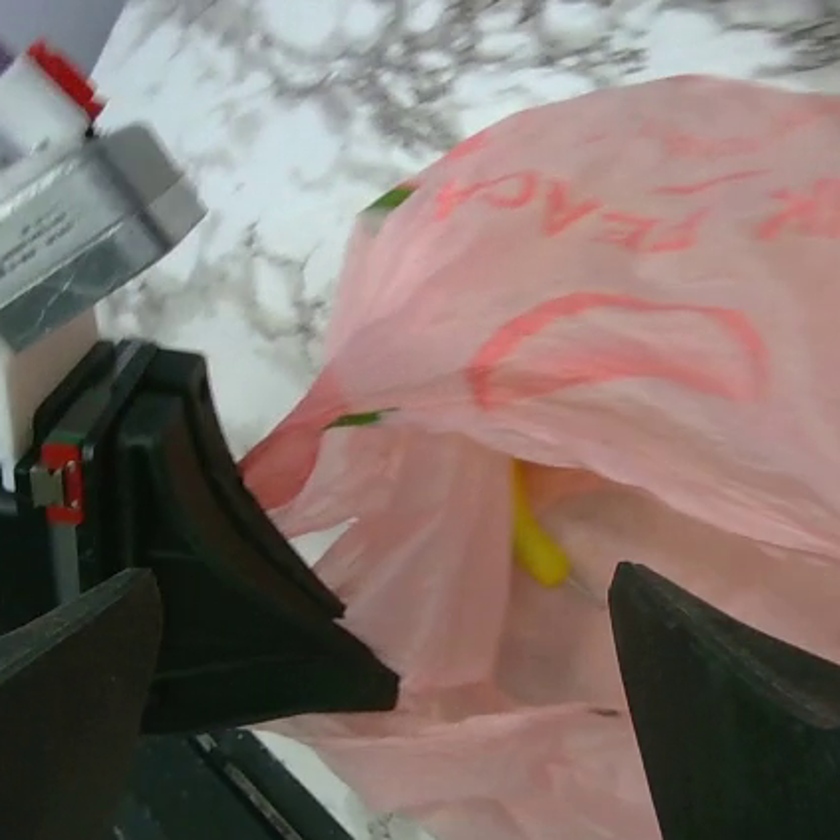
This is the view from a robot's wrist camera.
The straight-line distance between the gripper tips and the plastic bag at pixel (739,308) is 4.4 in.
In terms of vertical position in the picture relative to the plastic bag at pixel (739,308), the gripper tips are further down.
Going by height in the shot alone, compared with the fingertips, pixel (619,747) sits lower.
